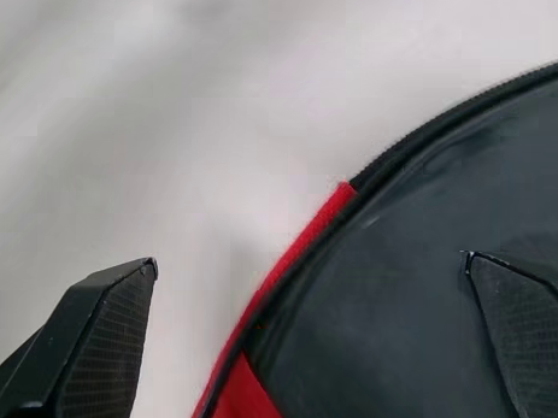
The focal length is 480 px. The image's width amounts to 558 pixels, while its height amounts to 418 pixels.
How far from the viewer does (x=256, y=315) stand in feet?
0.362

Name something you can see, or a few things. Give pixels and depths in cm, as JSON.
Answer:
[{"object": "black fabric", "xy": [401, 354], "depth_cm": 10.2}]

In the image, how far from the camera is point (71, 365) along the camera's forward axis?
6.0cm

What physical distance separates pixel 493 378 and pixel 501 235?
0.101 ft

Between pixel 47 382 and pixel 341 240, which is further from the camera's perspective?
pixel 341 240

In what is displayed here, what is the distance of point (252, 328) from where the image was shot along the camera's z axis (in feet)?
0.374

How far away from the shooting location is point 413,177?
0.400 feet

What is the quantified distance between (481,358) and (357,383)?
2.6 centimetres

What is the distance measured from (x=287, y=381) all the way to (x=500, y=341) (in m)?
0.044

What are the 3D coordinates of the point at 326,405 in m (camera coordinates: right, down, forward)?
(0.010, 0.042, 0.101)

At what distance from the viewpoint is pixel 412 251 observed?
0.114m

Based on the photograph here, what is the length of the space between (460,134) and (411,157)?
0.044ft

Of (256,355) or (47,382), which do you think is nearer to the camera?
(47,382)

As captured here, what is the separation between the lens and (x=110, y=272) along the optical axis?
3.39 inches

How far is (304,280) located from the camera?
111 millimetres

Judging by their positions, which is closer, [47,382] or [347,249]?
[47,382]

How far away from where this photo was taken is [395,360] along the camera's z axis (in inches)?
4.01

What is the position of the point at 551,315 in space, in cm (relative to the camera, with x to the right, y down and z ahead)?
(4.3, 1.7, 7.5)
